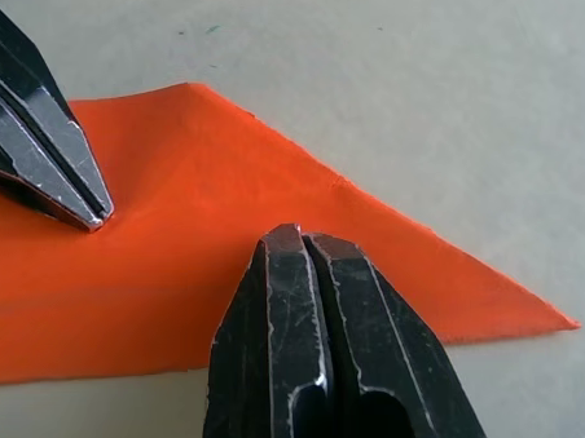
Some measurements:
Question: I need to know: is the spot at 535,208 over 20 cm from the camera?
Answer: no

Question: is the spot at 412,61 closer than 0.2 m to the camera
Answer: yes

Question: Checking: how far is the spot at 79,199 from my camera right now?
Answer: The spot at 79,199 lies at roughly 0.109 m from the camera.

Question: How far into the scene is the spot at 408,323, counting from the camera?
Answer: The camera is separated from the spot at 408,323 by 0.071 m.

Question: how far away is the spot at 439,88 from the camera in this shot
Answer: The depth of the spot at 439,88 is 0.143 m.

